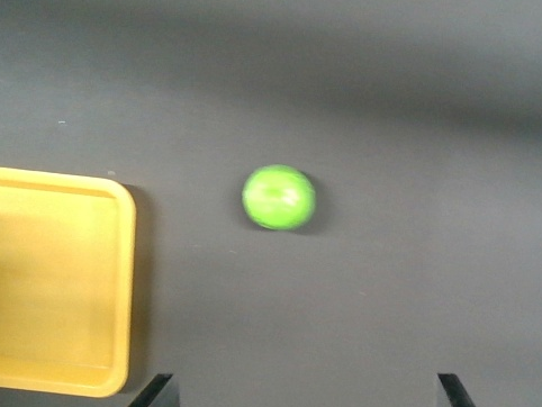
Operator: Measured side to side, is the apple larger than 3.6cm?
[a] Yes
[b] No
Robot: [a]
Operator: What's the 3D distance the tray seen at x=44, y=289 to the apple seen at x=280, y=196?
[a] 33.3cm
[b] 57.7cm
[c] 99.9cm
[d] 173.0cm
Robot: [a]
